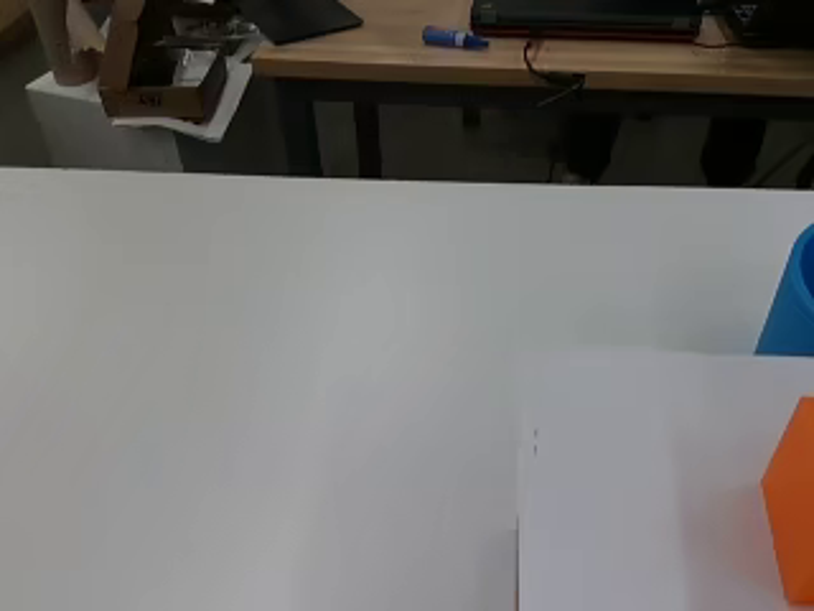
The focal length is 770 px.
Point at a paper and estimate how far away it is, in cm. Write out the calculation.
Pixel: (649, 446)
Edges: (520, 481), (759, 481)
Span in pixels = 759 - 520 = 239 px
True span ~ 9.3 cm
Depth = focal length * true span / span in pixels = 770 * 9.3 / 239 = 30.0 cm
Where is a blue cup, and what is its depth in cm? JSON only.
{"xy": [787, 334], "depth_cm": 51.5}
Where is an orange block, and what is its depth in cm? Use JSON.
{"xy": [789, 474], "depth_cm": 27.8}
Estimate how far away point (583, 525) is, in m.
0.29
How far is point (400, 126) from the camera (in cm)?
271.6
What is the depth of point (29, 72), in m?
3.12
